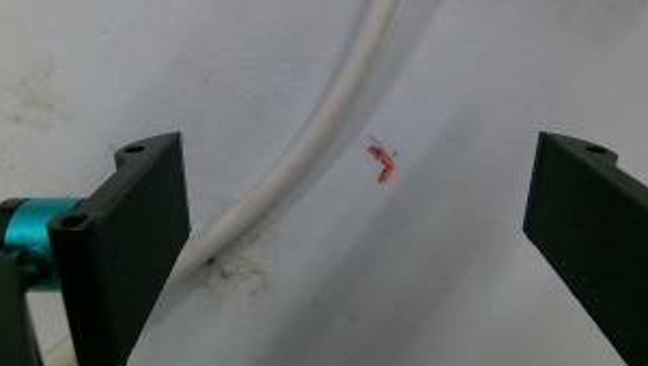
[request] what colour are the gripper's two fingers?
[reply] the gripper's fingers are black.
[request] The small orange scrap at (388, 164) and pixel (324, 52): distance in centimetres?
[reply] 3.9 cm
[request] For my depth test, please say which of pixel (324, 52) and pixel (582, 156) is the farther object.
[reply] Pixel (324, 52)
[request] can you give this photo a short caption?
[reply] gripper above a cable on a pale surface
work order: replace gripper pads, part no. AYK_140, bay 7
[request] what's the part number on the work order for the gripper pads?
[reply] the part number is AYK_140.
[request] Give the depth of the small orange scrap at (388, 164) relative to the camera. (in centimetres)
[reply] 13.7 cm
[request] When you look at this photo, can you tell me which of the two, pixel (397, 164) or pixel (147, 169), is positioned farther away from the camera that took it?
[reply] Pixel (397, 164)
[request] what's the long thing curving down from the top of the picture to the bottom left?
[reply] it looks like a cable or a thin hose.
